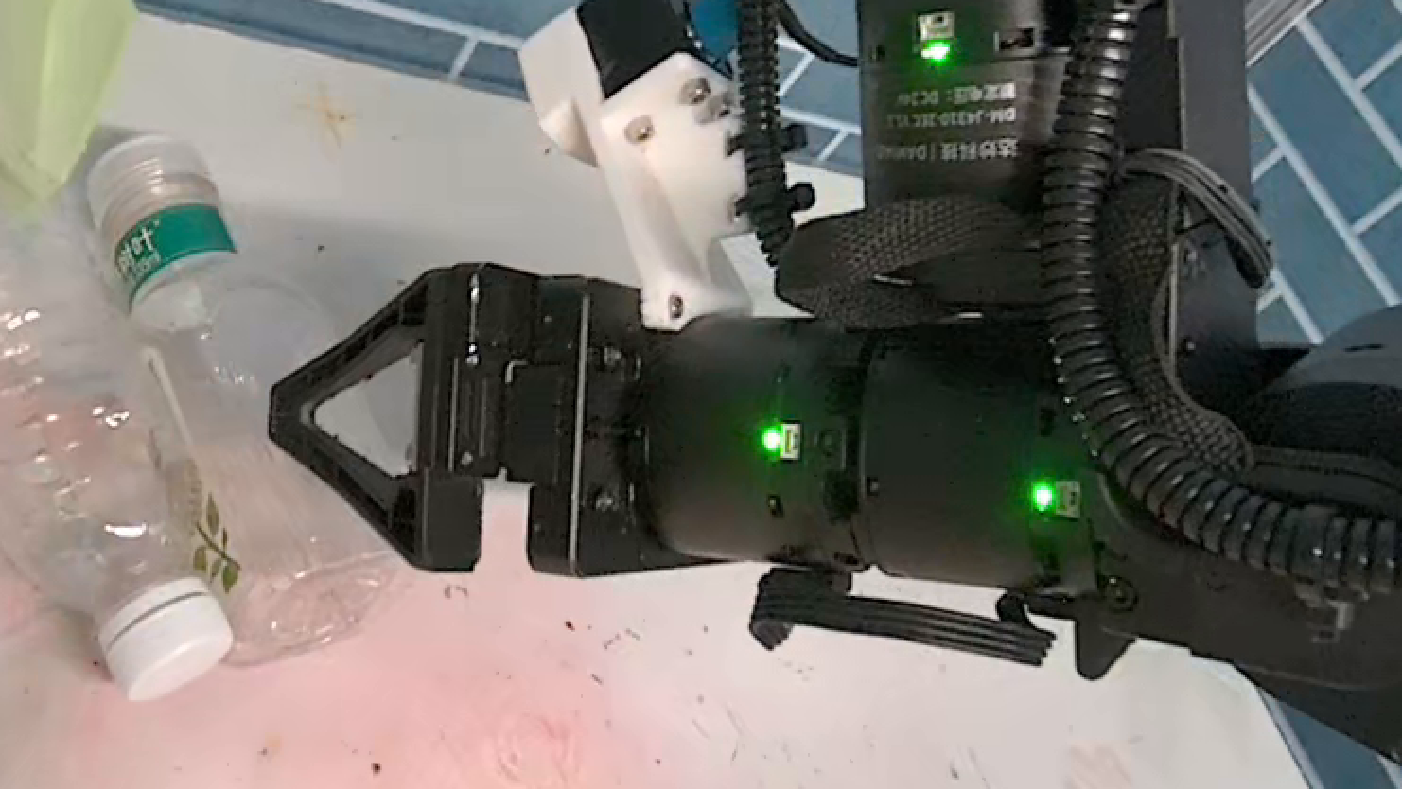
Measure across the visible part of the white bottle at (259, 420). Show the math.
Actual size ≈ 16.3 cm
Opposite edges: (171, 139), (328, 638)
Size in pixels = √((328 - 171)² + (638 - 139)²) = 523 px
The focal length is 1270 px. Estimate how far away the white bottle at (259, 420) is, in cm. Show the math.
Depth = focal length × actual size / size in pixels = 1270 × 16.3 / 523 = 39.6 cm
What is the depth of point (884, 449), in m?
0.27
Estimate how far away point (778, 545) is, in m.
0.30
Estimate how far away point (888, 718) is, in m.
0.51
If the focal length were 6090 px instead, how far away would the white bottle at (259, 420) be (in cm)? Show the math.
Depth = focal length × actual size / size in pixels = 6090 × 16.3 / 523 = 189.8 cm
